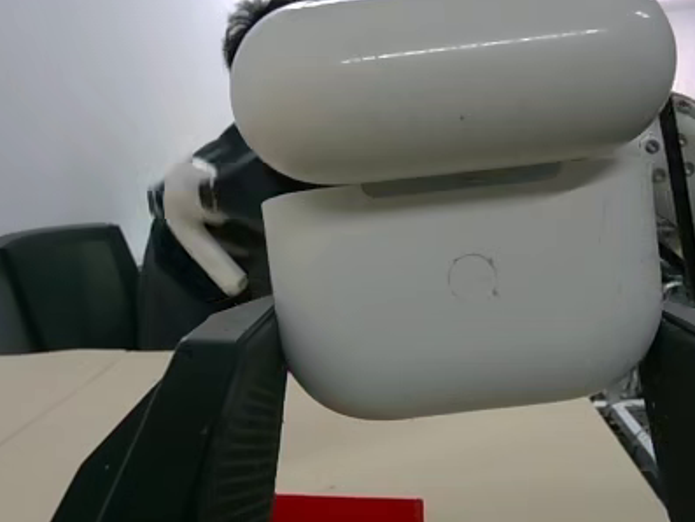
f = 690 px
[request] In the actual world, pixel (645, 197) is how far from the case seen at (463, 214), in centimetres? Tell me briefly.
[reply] My estimate is 2.4 cm.
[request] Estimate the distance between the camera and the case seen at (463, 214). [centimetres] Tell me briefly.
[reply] 8.4 cm, roughly.
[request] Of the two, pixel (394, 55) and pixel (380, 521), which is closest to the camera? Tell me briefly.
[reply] Pixel (394, 55).
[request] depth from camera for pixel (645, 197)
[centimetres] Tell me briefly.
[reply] It's roughly 8.5 cm from the lens.
